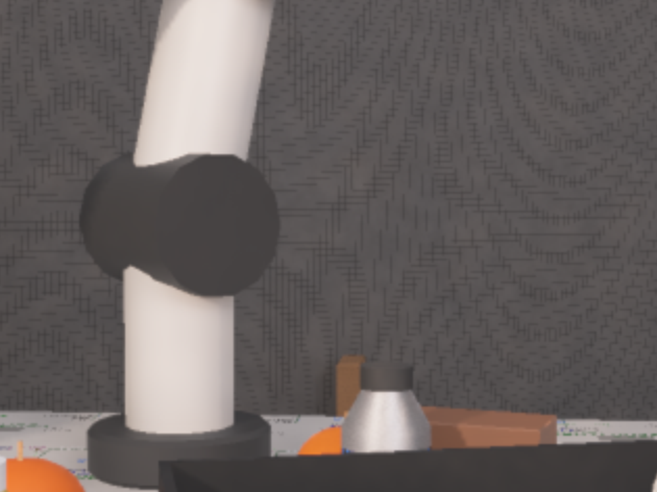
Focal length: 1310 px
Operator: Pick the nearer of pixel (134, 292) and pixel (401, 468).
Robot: pixel (401, 468)
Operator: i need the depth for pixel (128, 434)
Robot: 36.7 inches
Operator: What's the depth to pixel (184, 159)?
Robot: 36.0 inches
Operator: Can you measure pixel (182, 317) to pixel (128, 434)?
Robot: 3.6 inches
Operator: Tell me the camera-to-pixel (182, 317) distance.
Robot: 36.6 inches
